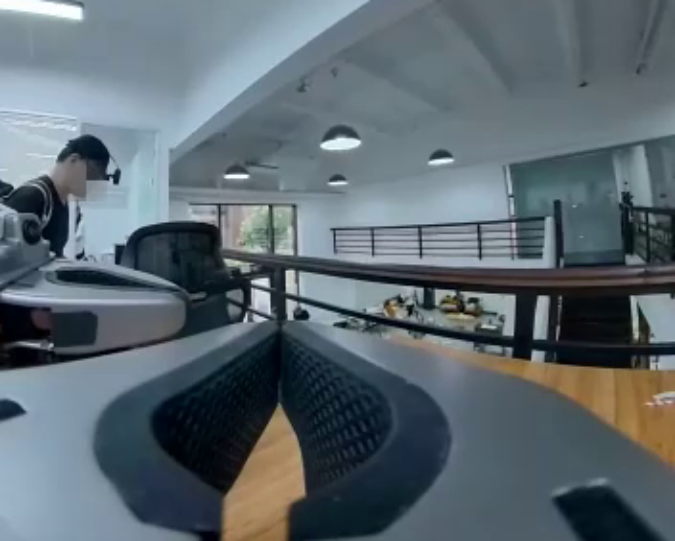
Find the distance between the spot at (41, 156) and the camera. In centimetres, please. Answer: 190.4 centimetres
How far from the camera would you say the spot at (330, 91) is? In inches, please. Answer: 173.7 inches
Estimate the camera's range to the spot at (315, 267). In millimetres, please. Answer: 1548 millimetres
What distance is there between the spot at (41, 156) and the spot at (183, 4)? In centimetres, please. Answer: 233.4 centimetres
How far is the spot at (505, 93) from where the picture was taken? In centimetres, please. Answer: 502.8 centimetres
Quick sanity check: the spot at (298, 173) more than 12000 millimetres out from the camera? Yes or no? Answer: no
